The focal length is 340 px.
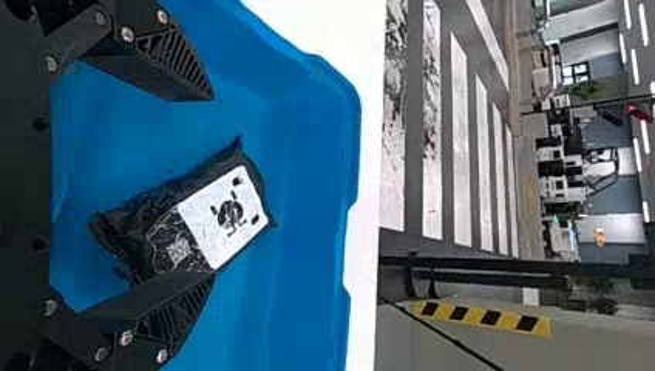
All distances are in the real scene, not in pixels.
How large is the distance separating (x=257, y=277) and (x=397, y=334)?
2.049 metres

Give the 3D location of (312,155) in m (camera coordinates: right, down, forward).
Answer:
(-0.021, -0.030, 0.350)

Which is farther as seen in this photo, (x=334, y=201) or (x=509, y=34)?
(x=509, y=34)

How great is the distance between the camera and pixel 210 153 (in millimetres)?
289

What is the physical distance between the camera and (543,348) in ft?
5.940

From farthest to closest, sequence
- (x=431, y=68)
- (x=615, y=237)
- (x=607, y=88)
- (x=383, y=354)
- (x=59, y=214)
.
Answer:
1. (x=615, y=237)
2. (x=607, y=88)
3. (x=431, y=68)
4. (x=383, y=354)
5. (x=59, y=214)

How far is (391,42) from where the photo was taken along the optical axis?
7.698 feet

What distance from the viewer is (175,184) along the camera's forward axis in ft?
0.790

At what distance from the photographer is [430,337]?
2192mm

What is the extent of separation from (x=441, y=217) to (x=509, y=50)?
500.8cm

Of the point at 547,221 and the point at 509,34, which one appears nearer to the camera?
the point at 509,34

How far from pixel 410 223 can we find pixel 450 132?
130.6 centimetres

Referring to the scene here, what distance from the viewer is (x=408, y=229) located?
2.349 meters

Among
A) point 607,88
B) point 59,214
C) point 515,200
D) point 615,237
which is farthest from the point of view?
point 615,237

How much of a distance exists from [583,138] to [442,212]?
22.495ft

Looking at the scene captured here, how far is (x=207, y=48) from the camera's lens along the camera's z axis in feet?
0.897

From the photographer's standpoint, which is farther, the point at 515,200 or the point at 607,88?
the point at 607,88

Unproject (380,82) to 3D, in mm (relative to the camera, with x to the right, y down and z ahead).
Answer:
(80, -168, 557)

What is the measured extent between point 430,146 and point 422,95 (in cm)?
42.3

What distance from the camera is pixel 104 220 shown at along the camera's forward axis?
20.0cm

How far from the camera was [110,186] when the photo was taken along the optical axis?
22.5 centimetres

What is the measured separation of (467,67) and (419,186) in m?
2.165

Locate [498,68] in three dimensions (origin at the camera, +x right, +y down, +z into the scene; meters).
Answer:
(2.698, -1.880, 5.438)
